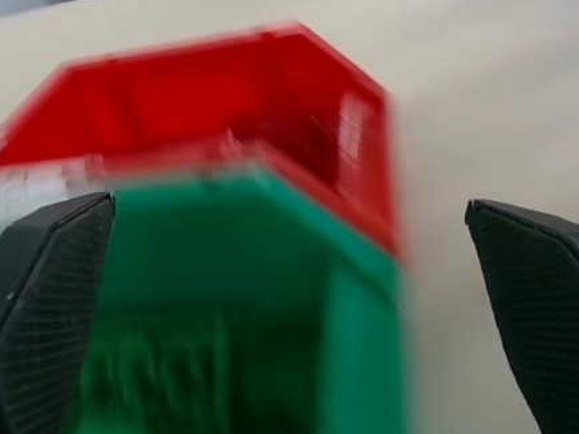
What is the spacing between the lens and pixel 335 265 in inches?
6.38

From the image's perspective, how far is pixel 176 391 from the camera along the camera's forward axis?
0.179 metres

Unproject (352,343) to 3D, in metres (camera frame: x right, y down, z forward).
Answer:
(0.017, 0.035, 0.151)

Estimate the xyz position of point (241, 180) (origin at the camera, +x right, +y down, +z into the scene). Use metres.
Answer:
(-0.014, -0.011, 0.154)

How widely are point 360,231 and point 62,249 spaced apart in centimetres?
10.5

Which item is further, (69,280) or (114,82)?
(114,82)

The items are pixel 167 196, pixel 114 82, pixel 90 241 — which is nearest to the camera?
pixel 90 241

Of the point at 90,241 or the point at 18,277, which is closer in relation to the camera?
the point at 18,277

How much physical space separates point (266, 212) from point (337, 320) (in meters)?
0.037

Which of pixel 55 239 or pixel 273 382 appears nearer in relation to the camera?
pixel 55 239

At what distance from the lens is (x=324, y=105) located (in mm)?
266

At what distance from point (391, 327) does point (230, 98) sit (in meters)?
0.163

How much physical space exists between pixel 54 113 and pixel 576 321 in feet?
0.810

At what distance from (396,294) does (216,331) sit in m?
0.063

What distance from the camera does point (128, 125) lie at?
29.3 cm

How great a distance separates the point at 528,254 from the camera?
0.278 ft

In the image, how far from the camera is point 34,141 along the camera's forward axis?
0.238 meters

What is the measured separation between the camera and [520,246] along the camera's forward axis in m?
0.087

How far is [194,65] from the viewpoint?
267 millimetres

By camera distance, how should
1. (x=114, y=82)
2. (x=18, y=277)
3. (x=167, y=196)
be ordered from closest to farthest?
(x=18, y=277)
(x=167, y=196)
(x=114, y=82)

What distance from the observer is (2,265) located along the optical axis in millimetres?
66

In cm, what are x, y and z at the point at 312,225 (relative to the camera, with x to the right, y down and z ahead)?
(0.6, 0.2, 15.5)

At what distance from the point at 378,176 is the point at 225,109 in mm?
102
